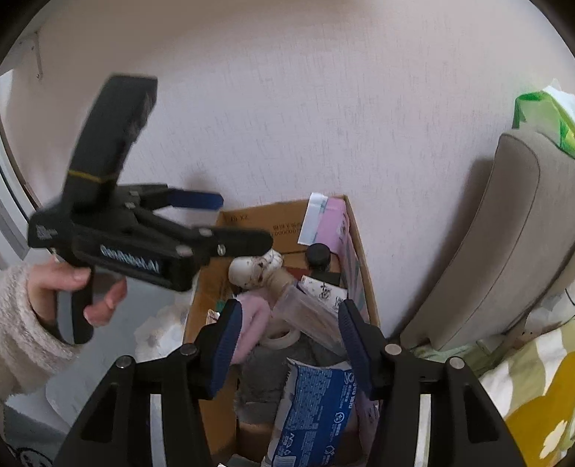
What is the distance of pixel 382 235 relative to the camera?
1.132ft

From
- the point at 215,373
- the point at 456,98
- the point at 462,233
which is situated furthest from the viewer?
the point at 462,233

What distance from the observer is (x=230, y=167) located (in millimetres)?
283

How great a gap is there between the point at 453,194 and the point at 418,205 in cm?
8.5

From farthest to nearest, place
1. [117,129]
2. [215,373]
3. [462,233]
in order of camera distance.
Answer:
[462,233]
[117,129]
[215,373]

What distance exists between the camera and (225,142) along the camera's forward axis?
264 millimetres

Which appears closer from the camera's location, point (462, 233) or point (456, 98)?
point (456, 98)

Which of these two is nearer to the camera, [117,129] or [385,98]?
[117,129]

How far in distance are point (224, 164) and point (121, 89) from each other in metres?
0.200

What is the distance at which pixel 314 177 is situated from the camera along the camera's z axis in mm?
288

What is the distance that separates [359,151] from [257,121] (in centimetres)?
13.2

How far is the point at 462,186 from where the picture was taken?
0.305 metres

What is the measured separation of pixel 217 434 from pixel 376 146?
1.257 feet

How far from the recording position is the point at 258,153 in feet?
0.898

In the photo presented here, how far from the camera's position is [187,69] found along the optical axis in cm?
20.2

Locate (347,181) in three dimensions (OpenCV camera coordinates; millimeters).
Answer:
(79, -70, 288)

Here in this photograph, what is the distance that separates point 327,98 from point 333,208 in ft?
0.471

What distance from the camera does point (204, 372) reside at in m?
0.064

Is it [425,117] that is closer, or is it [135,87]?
[135,87]

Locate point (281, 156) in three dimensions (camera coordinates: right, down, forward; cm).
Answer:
(-0.8, -9.6, 27.5)

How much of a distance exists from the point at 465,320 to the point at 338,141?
0.380 metres

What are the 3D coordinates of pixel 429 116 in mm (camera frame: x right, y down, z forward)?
(195, -166, 240)

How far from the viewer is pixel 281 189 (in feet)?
0.988
